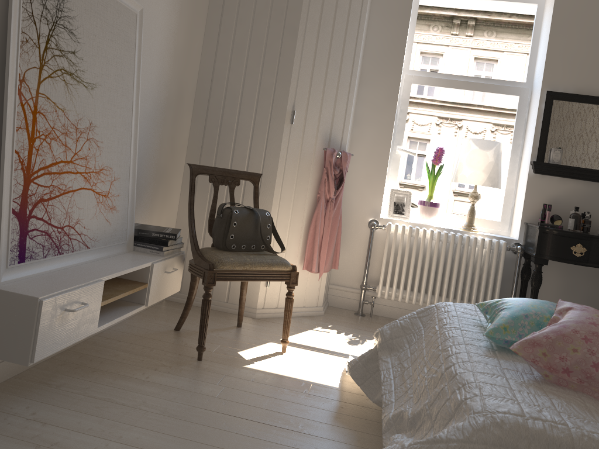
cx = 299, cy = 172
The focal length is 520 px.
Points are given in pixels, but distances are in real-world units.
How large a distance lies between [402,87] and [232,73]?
4.58ft

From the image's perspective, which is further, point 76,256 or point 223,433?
point 76,256

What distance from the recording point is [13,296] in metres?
1.56

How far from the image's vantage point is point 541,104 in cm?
354

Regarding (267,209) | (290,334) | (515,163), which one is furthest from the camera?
(515,163)

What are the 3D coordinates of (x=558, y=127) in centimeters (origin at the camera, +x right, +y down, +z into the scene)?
(176, -31, 352)

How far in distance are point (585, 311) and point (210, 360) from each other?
5.37 feet

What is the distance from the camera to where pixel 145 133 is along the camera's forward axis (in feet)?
8.98

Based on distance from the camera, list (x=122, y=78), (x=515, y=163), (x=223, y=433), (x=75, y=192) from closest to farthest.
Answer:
(x=223, y=433) → (x=75, y=192) → (x=122, y=78) → (x=515, y=163)

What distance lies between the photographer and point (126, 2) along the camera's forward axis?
2.32m

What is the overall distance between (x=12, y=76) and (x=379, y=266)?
273 centimetres

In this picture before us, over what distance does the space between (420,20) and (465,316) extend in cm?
273

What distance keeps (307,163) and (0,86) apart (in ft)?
6.34

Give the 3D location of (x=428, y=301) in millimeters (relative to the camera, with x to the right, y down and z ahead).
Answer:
(871, 870, 3486)

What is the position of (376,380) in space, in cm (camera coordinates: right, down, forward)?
(31, 84, 208)

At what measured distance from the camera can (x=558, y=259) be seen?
3.12 meters

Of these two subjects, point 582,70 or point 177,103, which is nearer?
point 177,103

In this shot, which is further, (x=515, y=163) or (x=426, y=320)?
(x=515, y=163)

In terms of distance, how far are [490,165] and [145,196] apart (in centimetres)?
228

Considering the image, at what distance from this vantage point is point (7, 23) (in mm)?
1698

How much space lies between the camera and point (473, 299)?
11.3 ft

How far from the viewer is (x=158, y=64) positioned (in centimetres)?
276

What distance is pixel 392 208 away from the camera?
3.74 meters
